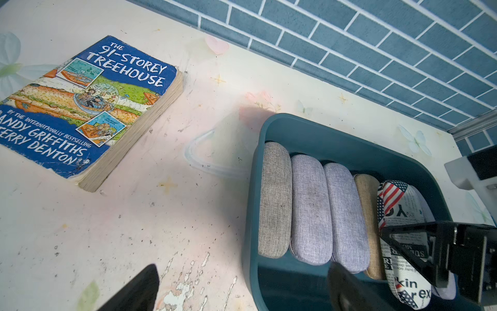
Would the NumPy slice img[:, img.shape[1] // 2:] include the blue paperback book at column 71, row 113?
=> no
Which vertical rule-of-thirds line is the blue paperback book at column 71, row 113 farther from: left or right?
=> right
